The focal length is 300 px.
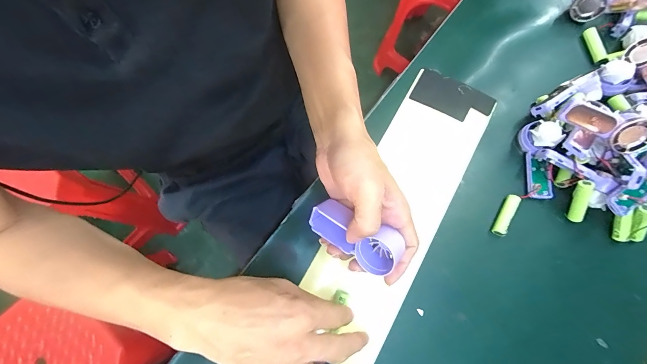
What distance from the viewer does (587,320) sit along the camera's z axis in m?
0.323

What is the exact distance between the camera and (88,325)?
605mm

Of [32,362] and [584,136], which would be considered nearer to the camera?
[584,136]

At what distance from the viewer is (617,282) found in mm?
331

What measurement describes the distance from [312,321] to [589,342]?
1.002 feet

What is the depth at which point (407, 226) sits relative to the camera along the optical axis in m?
0.282

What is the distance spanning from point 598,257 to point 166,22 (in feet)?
1.650

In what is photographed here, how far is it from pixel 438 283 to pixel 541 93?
0.949 ft

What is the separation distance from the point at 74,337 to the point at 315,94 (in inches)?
27.65

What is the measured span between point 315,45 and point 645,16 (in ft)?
1.549

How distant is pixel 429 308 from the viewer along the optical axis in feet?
1.085

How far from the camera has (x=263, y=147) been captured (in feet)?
1.634

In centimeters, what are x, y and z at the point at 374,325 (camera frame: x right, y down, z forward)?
(5.4, 15.1, 31.5)

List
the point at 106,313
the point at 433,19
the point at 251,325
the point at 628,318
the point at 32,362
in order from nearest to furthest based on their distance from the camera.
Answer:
the point at 251,325 < the point at 106,313 < the point at 628,318 < the point at 32,362 < the point at 433,19

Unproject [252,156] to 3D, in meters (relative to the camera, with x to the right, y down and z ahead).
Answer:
(-0.119, -0.044, 0.501)

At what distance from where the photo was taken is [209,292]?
252 millimetres

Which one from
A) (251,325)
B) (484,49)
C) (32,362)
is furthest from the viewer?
(32,362)

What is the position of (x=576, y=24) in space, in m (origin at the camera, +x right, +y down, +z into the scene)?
(0.375, -0.234, 0.442)

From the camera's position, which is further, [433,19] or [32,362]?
[433,19]

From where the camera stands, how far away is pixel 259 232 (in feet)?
1.618

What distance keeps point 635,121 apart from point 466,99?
0.539 ft

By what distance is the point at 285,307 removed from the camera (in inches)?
9.60

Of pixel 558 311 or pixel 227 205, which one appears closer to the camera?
pixel 558 311
